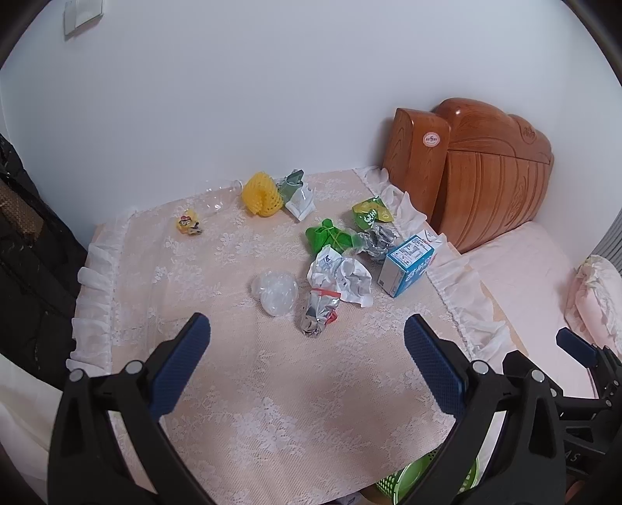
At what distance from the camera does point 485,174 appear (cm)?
Roughly 57.0 centimetres
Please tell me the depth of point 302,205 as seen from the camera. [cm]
Roughly 44.0 centimetres
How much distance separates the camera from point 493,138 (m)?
Roughly 0.519 metres
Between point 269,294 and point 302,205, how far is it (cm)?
Roughly 18.8 centimetres
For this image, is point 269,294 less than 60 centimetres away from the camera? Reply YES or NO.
YES
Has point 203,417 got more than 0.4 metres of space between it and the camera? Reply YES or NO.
NO
